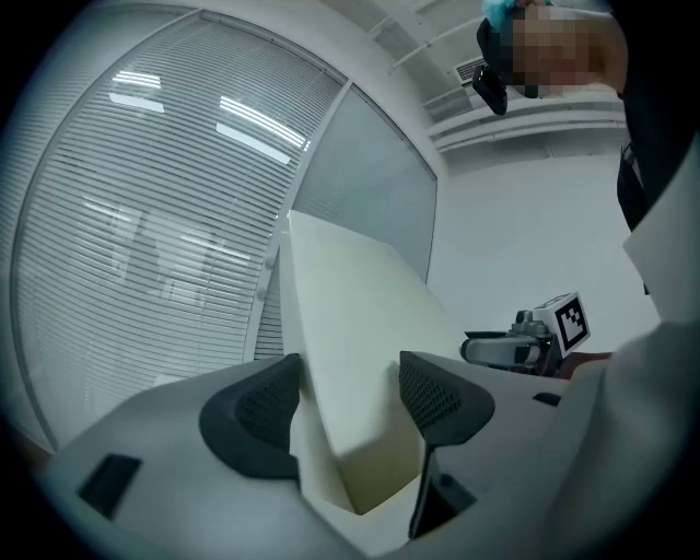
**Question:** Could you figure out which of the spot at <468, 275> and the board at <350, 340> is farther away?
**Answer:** spot at <468, 275>

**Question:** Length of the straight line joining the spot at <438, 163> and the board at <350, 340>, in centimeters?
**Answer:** 200.7

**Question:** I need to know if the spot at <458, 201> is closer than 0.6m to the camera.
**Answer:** no

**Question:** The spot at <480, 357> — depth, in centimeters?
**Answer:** 14.5

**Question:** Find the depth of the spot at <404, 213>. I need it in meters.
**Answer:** 1.041

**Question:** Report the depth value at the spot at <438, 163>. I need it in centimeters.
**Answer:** 141.2

